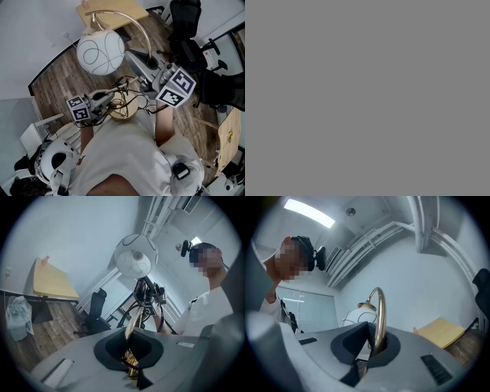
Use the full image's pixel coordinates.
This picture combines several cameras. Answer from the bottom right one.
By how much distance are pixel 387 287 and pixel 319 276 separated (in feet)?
8.89

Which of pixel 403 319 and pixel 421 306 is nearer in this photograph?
pixel 421 306

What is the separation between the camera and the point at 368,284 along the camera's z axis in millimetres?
1581

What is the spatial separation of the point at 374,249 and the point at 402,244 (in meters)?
0.90

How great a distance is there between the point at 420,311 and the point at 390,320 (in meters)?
0.60

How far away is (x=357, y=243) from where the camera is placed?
1301mm

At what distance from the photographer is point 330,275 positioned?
90.39 inches

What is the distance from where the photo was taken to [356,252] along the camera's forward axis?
1.51 m

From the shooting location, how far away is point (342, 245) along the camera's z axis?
1563 mm

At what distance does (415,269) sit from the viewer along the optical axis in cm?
93.2

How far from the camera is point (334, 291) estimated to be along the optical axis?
2.28 meters

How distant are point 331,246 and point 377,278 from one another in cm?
196.8

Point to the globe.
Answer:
(356, 316)

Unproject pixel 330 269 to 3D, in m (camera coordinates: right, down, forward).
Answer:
(-1.339, -0.816, 1.730)

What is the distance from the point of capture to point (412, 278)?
38.00 inches

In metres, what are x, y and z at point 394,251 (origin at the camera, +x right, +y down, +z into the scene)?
(0.679, -1.103, 1.261)

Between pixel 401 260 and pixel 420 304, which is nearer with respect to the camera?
pixel 420 304

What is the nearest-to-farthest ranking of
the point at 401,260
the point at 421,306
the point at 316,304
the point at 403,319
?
the point at 421,306
the point at 403,319
the point at 401,260
the point at 316,304
